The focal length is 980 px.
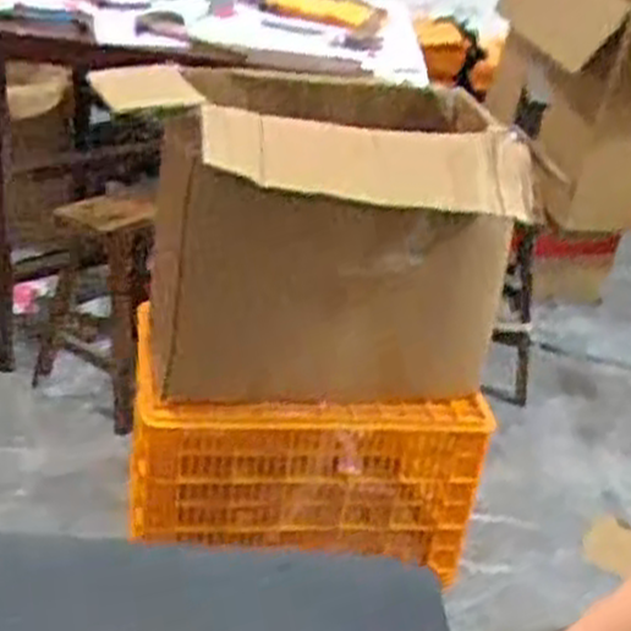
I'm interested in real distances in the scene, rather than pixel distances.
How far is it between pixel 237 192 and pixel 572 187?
143.8 centimetres

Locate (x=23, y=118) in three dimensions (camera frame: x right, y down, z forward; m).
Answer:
(-0.741, -0.501, 2.492)

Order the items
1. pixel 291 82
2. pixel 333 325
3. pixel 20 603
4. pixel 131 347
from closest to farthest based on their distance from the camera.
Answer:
pixel 20 603 < pixel 333 325 < pixel 291 82 < pixel 131 347

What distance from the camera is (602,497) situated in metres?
2.373

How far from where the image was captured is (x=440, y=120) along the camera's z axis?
196.0 centimetres

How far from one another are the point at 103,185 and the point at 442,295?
132.2cm

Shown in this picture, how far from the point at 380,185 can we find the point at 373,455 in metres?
0.503

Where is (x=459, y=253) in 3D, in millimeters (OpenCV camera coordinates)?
(245, -105, 1673)

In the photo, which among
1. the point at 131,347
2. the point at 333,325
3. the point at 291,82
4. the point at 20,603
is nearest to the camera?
the point at 20,603

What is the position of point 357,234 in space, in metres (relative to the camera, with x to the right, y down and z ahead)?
(0.065, -0.126, 1.521)

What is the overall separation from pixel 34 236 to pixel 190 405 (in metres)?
1.180

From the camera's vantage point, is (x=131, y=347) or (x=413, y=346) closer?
(x=413, y=346)

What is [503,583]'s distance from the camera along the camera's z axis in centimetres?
184.7

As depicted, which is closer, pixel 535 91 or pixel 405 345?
pixel 405 345

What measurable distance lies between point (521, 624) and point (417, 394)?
463 mm

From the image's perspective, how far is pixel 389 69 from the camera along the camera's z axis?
2218 millimetres

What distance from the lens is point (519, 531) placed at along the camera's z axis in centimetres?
218.1

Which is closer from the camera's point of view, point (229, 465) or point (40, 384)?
point (229, 465)

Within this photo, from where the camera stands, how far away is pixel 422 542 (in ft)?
6.173

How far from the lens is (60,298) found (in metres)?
2.481

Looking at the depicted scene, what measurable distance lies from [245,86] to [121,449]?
0.886m

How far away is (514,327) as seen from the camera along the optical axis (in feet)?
8.642

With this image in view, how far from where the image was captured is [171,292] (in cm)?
151.5
